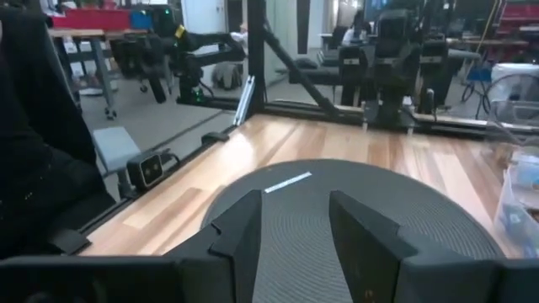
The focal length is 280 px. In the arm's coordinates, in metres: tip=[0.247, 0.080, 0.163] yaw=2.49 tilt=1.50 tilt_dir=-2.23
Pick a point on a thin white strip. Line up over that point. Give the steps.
Thin white strip: at (298, 178)
Where the gripper would land: below the image
Gap right in the image ≈ 0.047 m
Gap up in the image ≈ 0.320 m
Image right, in the arm's axes = (cos(yaw), sin(yaw)) = (cos(2.49), sin(2.49)) = (-0.795, 0.606)
Image up, in the arm's axes = (-sin(yaw), cos(yaw)) = (-0.606, -0.795)
Move = gap right * image right + gap up * image up = 0.047 * (-0.795, 0.606) + 0.320 * (-0.606, -0.795) = (-0.231, -0.226) m
Target = tip + move = (0.247, 0.080) + (-0.231, -0.226) = (0.016, -0.146) m
Length of the move = sqrt((-0.231)^2 + (-0.226)^2) = 0.323 m
Lined up before the move (within 0.02 m)? 0.323 >= 0.02, so no
